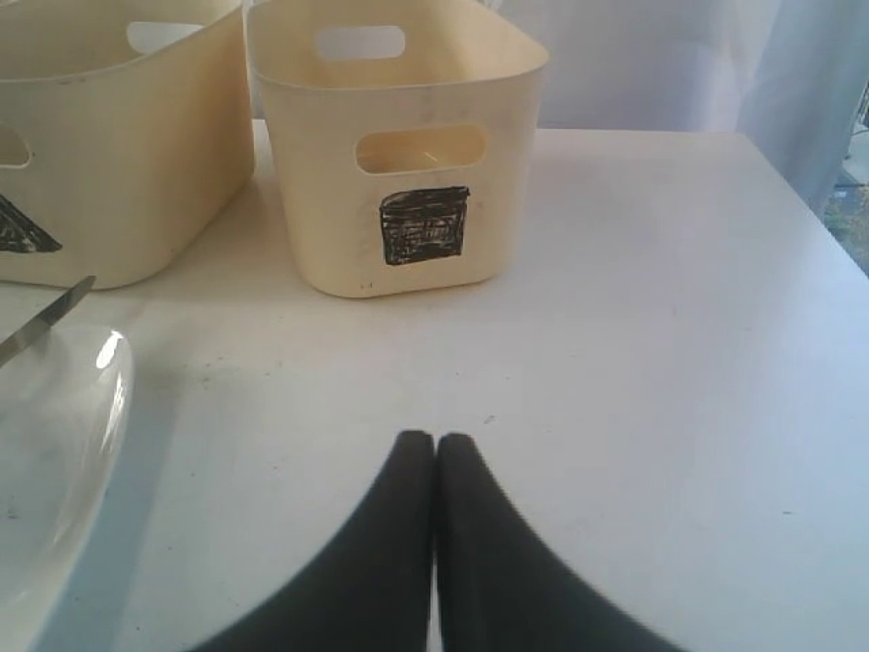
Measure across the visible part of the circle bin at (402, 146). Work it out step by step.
Actual size: about 15.4 cm
Opposite edges: (273, 148), (530, 148)
Apparent size = 530 - 273 = 257 px
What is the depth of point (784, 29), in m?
0.674
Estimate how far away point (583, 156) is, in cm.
64.7
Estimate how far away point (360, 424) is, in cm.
36.0
